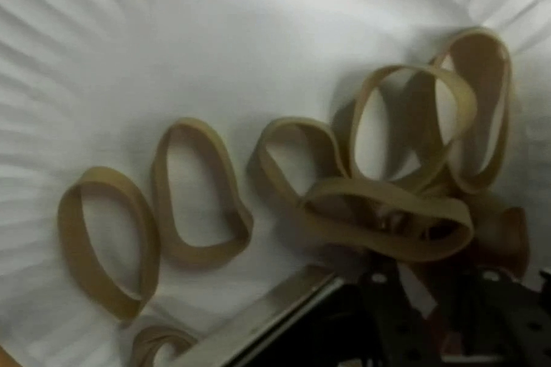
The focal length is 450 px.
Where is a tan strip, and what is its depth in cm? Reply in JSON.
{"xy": [103, 178], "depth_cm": 14.7}
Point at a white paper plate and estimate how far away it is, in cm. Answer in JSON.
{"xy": [79, 69], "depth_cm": 14.0}
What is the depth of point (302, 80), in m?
0.146
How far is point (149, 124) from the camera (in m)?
0.149
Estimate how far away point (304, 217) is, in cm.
15.4
